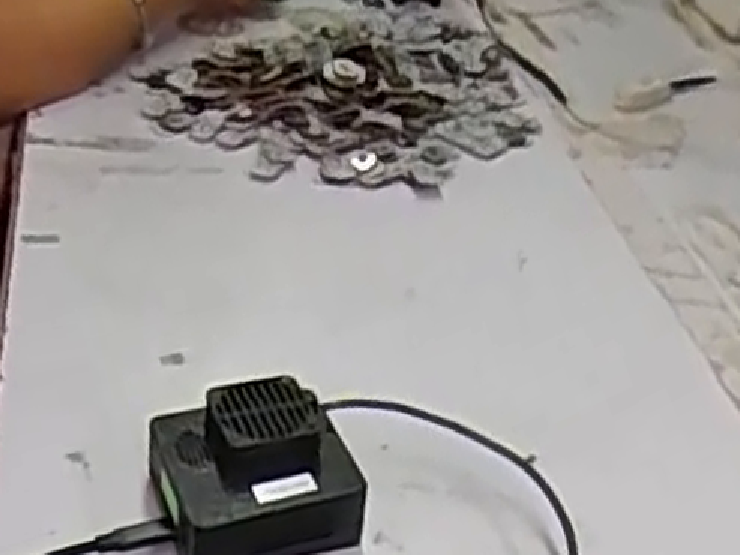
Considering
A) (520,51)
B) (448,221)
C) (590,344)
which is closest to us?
(590,344)

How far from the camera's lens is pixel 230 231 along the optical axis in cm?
70.0

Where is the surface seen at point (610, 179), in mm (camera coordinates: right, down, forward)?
(170, -69, 843)

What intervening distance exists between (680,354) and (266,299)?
0.755 feet

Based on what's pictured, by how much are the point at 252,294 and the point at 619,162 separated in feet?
1.113

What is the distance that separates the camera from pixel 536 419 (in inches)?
23.35

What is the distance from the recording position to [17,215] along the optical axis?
711 millimetres

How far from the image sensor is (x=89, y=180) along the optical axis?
2.468 ft

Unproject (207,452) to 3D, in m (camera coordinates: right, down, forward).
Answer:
(-0.068, 0.074, 0.503)

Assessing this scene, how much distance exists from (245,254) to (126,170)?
0.446 ft

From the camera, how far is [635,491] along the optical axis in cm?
55.9

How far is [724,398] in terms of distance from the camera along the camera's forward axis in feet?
2.061

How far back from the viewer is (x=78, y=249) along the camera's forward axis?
682mm

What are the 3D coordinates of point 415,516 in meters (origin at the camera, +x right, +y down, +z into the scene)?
(0.020, 0.107, 0.530)

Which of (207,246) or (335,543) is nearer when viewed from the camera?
(335,543)

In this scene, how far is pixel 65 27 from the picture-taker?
2.737ft

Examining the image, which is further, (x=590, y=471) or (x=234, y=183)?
(x=234, y=183)

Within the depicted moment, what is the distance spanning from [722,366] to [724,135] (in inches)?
12.27

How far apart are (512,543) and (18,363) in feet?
0.841

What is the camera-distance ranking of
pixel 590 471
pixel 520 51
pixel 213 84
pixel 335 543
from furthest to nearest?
1. pixel 520 51
2. pixel 213 84
3. pixel 590 471
4. pixel 335 543

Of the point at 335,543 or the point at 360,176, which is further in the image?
the point at 360,176

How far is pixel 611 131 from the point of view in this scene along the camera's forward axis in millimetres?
905

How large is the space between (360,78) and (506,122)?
115 mm
